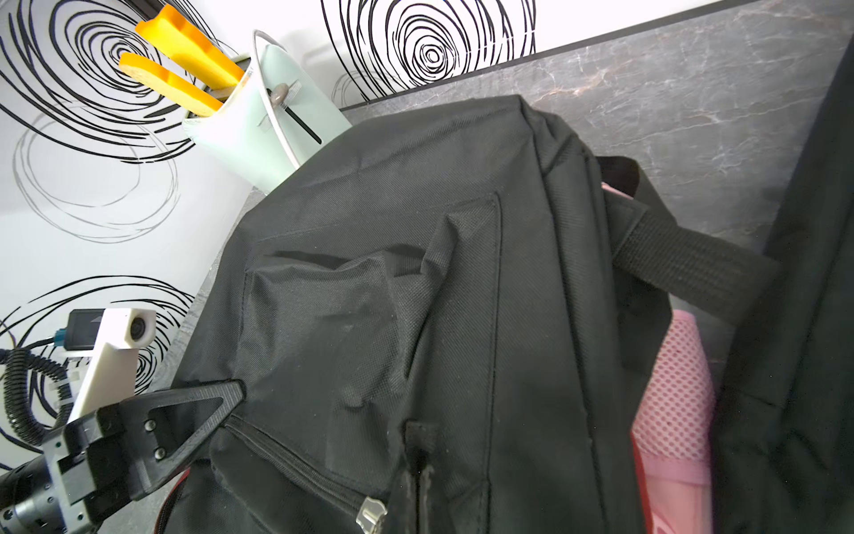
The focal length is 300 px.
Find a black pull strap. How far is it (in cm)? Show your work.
Location: (713, 273)
Edge pixels: (665, 290), (691, 230)
Size in pixels = √((691 − 665)² + (290 − 230)²) = 65 px
Real size ≈ 2.7 cm
Distance = focal length × real size ÷ size in pixels = 300 × 2.7 ÷ 65 = 12.5 cm
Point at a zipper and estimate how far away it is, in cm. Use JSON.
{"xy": [357, 505], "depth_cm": 15.2}
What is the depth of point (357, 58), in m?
0.482
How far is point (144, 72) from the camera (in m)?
0.305
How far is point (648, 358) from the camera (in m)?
0.140
